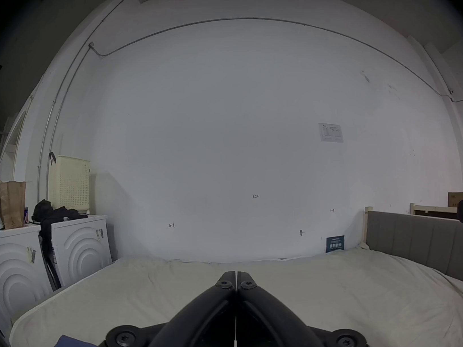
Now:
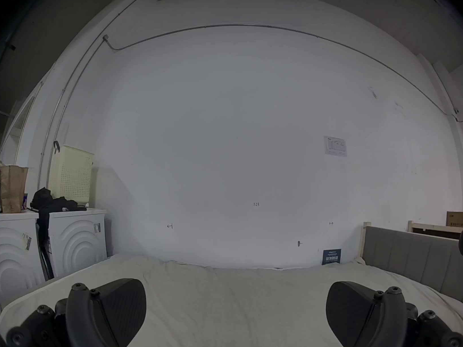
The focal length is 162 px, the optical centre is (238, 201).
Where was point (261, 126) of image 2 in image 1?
[254, 118]
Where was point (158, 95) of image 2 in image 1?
[148, 97]
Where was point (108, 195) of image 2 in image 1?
[108, 200]
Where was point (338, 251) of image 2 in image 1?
[342, 237]
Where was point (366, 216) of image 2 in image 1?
[366, 201]
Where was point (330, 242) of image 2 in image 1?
[332, 229]
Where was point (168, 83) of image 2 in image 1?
[157, 83]
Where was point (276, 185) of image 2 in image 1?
[274, 175]
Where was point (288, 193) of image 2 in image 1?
[287, 183]
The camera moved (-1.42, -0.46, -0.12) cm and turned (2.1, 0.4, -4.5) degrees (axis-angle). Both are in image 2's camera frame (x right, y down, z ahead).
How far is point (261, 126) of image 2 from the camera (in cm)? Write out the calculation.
Match in image 1: (254, 118)
Lens distortion: too large to triangulate
Depth ≈ 117.2 cm
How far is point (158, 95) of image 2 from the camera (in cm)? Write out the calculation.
Match in image 1: (148, 97)
Lens distortion: too large to triangulate
Depth ≈ 119.4 cm
